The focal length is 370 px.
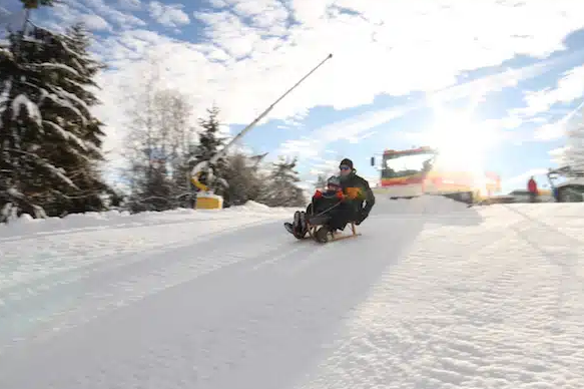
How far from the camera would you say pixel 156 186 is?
23611mm

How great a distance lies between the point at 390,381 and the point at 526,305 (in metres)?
1.51

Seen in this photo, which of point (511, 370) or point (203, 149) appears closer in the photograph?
point (511, 370)

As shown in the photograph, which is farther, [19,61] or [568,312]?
[19,61]

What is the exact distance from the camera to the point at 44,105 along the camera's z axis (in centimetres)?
1097

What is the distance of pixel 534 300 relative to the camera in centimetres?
294

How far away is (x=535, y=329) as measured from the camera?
7.98 feet

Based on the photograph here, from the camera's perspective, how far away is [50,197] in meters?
12.0

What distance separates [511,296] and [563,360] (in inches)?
43.3

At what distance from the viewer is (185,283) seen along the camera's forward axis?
4.11 metres

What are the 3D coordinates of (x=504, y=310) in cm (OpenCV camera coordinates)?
(162, 88, 280)

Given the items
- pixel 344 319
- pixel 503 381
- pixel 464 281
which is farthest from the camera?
pixel 464 281

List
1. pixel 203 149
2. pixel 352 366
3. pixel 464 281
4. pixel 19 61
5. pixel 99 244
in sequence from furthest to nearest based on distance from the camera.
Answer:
pixel 203 149 > pixel 19 61 > pixel 99 244 > pixel 464 281 > pixel 352 366

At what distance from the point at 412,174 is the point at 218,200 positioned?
699 centimetres

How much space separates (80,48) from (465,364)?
2009 cm

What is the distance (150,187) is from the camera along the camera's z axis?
23548 millimetres

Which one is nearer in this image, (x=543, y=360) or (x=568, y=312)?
(x=543, y=360)

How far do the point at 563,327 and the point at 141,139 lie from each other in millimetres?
25026

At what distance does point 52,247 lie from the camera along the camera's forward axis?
18.2 ft

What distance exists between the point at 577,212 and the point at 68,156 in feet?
46.1

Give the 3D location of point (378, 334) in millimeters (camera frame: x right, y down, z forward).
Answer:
(611, 991, 2608)

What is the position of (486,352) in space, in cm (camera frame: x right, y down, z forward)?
(117, 95, 221)

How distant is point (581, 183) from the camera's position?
1752 cm
